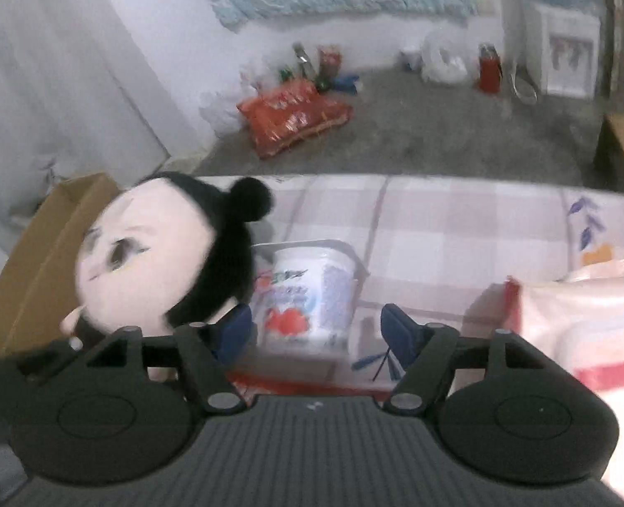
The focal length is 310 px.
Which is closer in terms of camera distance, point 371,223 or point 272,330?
point 272,330

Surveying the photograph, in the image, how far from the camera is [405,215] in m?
0.231

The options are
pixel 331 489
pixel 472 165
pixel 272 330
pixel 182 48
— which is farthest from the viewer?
pixel 182 48

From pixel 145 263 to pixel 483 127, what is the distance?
46.26 inches

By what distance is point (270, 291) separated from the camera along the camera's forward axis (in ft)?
0.588

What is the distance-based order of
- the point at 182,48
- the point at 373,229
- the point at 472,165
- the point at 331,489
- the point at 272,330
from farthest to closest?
the point at 182,48 → the point at 472,165 → the point at 373,229 → the point at 272,330 → the point at 331,489

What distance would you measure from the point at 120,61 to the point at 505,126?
1.651 meters

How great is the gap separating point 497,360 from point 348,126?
124.1 cm

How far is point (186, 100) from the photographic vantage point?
4.179ft

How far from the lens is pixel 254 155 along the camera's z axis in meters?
1.278

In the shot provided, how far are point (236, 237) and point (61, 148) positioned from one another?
4.754 ft

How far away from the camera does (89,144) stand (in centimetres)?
111.0

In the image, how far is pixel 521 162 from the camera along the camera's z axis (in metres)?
0.807

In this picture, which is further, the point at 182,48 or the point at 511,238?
the point at 182,48

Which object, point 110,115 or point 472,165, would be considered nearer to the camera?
point 472,165

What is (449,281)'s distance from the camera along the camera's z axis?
0.618 ft

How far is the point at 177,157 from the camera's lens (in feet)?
5.162

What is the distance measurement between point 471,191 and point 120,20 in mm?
1410

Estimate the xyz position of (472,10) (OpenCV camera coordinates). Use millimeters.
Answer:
(659, -981, 825)

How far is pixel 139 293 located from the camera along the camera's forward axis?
149 millimetres

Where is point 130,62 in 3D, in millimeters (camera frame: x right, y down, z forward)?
(-827, -850, 1002)

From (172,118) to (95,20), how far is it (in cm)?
67.1

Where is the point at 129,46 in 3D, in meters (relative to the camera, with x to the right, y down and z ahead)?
(-0.796, -0.880, 0.921)
